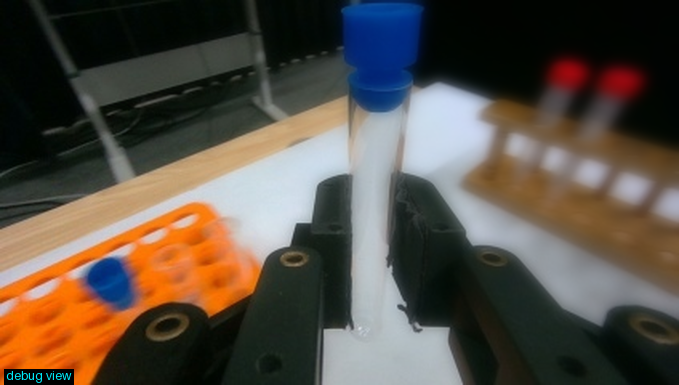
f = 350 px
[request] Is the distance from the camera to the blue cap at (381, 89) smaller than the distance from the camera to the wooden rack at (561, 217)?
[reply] yes
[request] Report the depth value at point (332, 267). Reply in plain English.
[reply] The z-distance from the camera to point (332, 267) is 7.9 centimeters.
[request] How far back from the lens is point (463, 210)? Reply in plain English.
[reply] From where the picture was taken, point (463, 210) is about 32.4 centimeters away.
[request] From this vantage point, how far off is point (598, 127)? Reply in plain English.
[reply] Measured from the camera, point (598, 127) is 25.0 centimeters away.
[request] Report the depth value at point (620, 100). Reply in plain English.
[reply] Point (620, 100) lies at roughly 23.1 centimeters from the camera.
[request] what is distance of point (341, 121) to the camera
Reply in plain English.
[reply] The depth of point (341, 121) is 50.5 centimeters.
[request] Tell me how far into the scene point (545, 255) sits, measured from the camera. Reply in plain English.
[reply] Measured from the camera, point (545, 255) is 28.0 centimeters away.
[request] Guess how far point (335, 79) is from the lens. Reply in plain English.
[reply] In this image, the depth of point (335, 79) is roughly 214.8 centimeters.
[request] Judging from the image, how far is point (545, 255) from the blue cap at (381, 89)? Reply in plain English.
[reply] As the crow flies, point (545, 255) to the blue cap at (381, 89) is 27.7 centimeters.
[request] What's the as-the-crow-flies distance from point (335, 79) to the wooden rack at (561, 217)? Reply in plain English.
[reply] The 3D distance between point (335, 79) and the wooden rack at (561, 217) comes to 200.2 centimeters.
